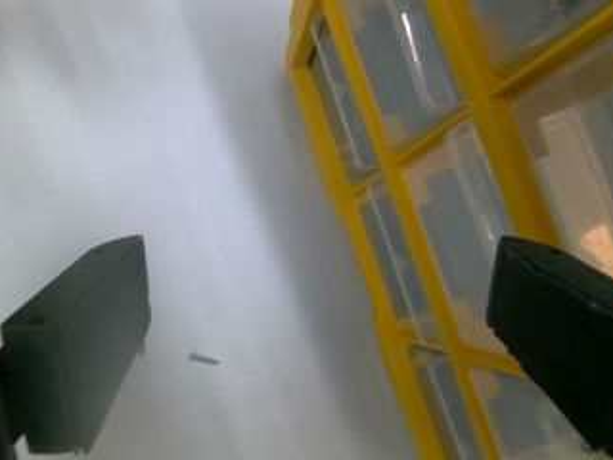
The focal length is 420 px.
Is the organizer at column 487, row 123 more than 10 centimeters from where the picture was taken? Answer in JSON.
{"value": true}
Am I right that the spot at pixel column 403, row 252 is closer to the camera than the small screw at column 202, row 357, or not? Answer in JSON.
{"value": true}
